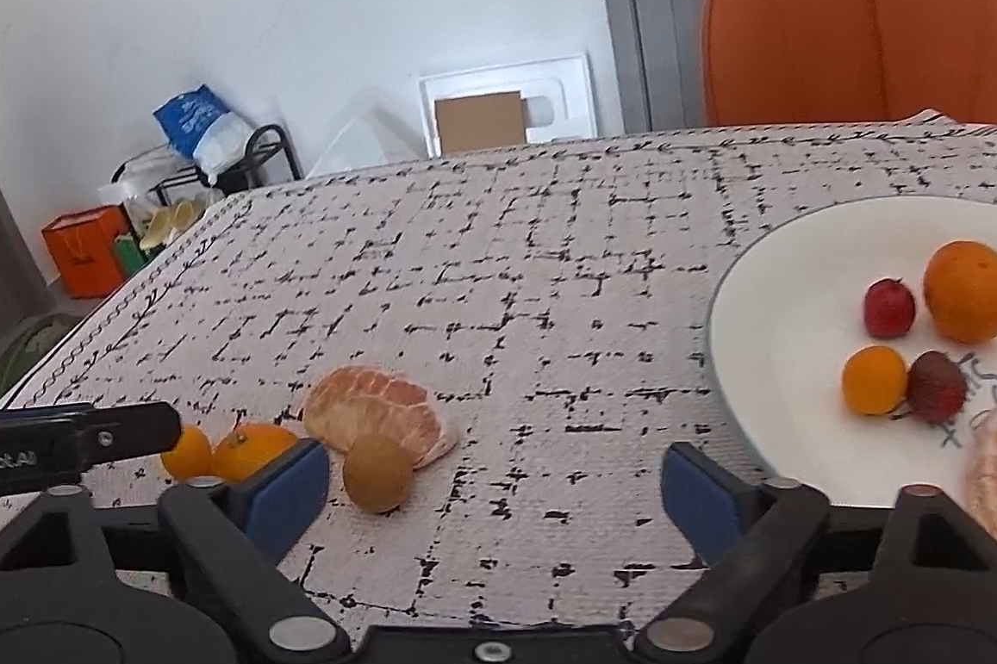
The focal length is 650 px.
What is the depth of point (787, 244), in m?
0.24
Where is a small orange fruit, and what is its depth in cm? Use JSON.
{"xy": [970, 283], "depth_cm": 19.0}
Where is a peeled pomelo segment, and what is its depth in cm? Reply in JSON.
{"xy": [357, 400], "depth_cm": 24.5}
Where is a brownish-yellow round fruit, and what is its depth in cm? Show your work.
Position in the image: (376, 474)
Opposite edges: (343, 474), (414, 474)
Span in pixels = 414 - 343 = 71 px
Physical span ~ 2.5 cm
Distance = focal length * physical span / span in pixels = 650 * 2.5 / 71 = 22.9 cm
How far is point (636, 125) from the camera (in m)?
1.61
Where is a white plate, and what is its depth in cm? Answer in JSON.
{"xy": [783, 322], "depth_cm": 22.1}
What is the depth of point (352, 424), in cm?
23.8
